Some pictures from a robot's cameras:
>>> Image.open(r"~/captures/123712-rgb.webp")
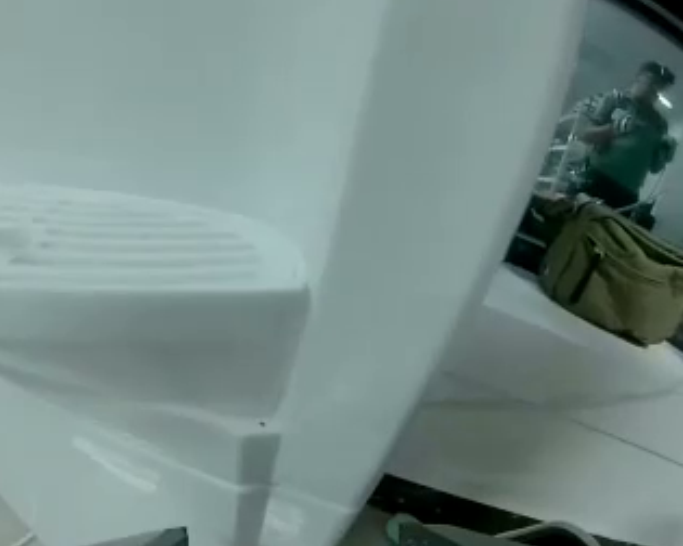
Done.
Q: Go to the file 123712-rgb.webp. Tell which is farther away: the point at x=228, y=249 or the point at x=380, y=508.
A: The point at x=380, y=508
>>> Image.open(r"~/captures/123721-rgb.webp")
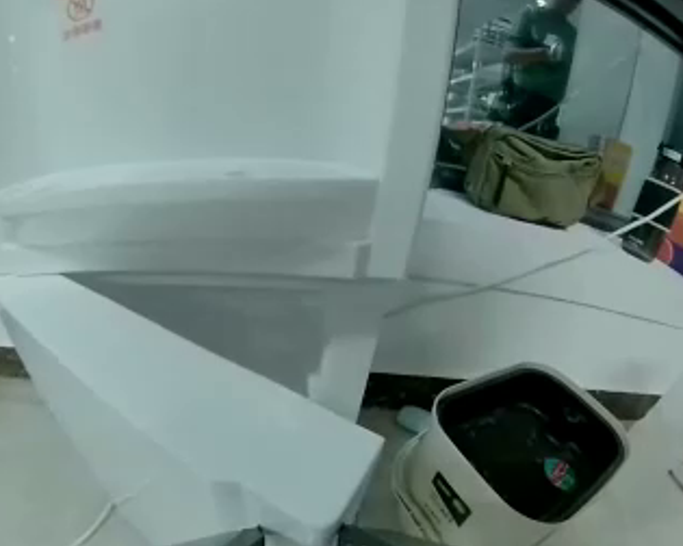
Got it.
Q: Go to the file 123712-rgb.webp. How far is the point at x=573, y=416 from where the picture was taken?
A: 14.0 inches
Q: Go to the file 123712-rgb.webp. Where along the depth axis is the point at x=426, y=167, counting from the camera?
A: 1.8 inches
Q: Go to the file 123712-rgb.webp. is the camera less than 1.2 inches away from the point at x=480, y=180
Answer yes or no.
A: No
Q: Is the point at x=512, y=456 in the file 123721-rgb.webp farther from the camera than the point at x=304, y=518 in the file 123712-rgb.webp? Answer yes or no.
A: Yes
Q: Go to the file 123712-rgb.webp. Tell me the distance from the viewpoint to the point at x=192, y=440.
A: 2.7 inches
